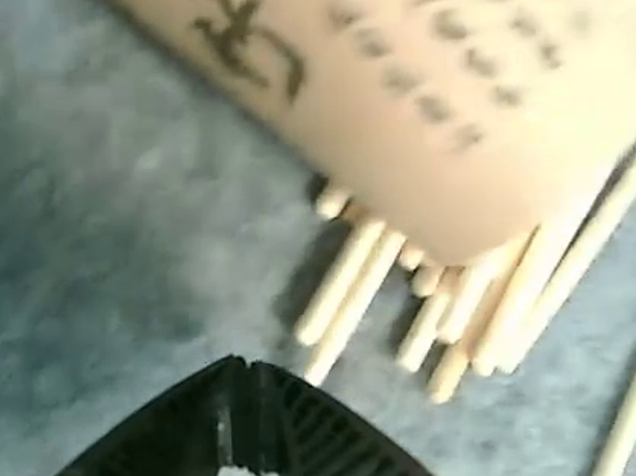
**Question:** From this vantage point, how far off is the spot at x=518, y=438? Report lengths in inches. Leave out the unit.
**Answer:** 6.7

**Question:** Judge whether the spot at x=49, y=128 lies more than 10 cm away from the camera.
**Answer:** yep

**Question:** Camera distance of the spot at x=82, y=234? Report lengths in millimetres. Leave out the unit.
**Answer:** 137

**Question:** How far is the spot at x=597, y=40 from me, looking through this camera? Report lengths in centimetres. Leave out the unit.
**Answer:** 11.3

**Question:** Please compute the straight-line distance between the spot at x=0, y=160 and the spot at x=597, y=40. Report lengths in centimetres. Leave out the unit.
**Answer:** 11.0

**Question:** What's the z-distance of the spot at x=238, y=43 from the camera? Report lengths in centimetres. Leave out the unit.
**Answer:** 11.6

